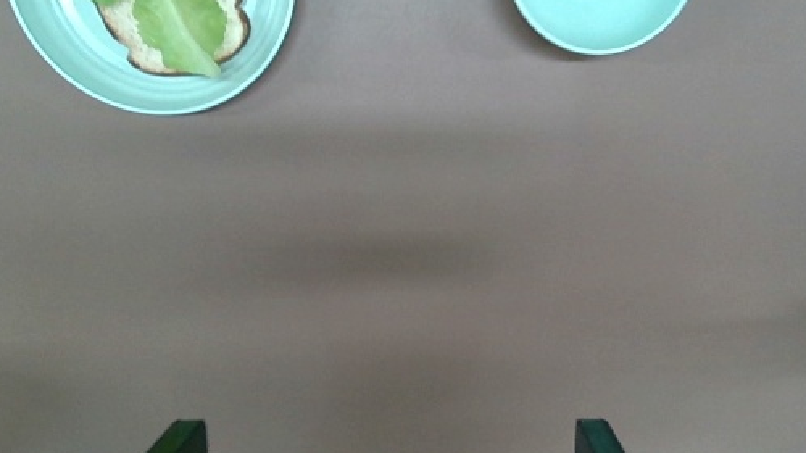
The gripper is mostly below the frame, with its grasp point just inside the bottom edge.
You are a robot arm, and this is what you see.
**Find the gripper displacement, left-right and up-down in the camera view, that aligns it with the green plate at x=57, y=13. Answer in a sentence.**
That's 262mm left and 169mm up.

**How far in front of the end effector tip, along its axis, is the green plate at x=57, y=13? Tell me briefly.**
Looks like 300mm.

